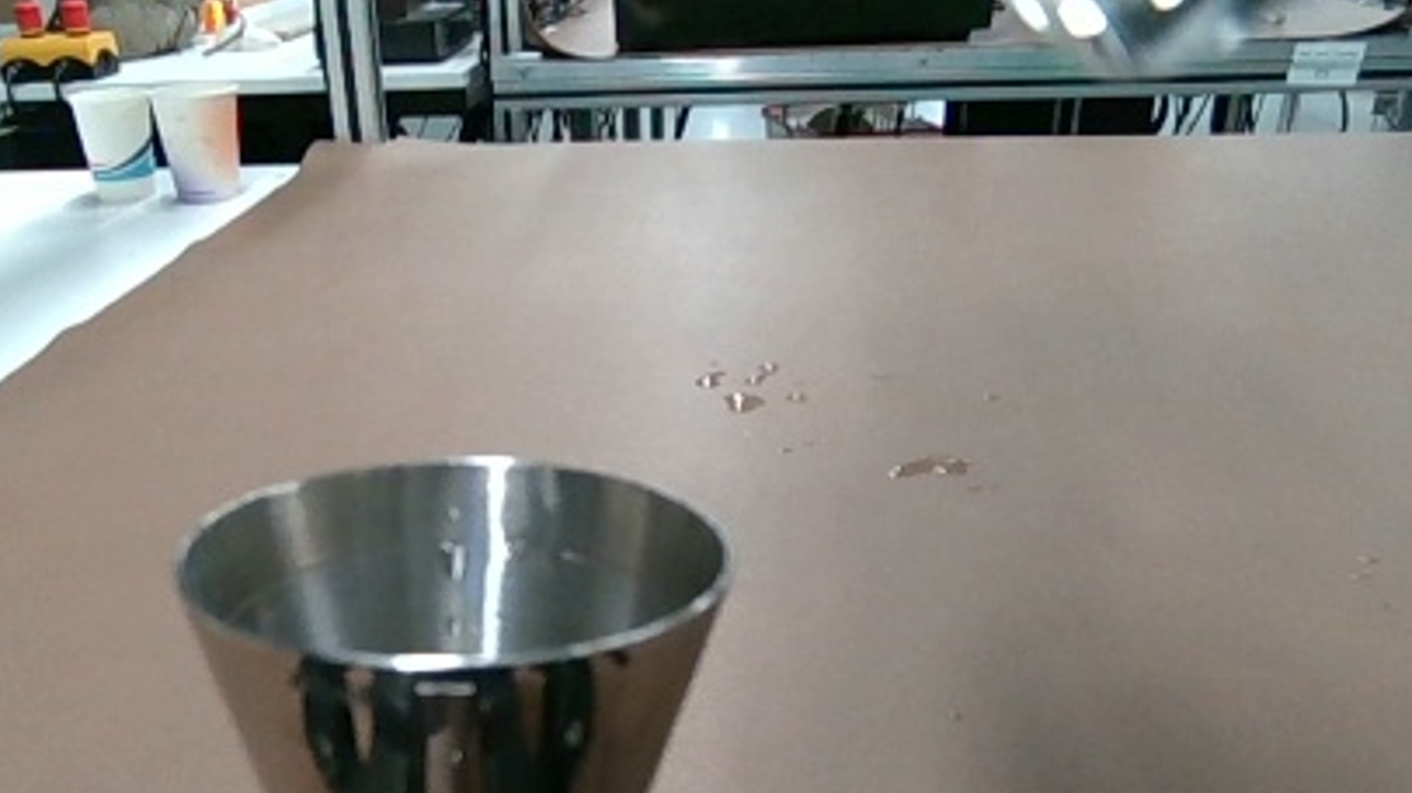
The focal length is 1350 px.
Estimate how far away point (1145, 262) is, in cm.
80.3
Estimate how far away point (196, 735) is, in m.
0.406
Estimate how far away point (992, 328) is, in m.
0.706
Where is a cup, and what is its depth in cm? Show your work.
Position in the image: (196, 119)
Edges: (194, 85), (194, 199)
Apparent size = 199 − 85 = 114 px
Real size ≈ 9.1 cm
Depth = focal length × real size ÷ apparent size = 1350 × 9.1 ÷ 114 = 107.8 cm
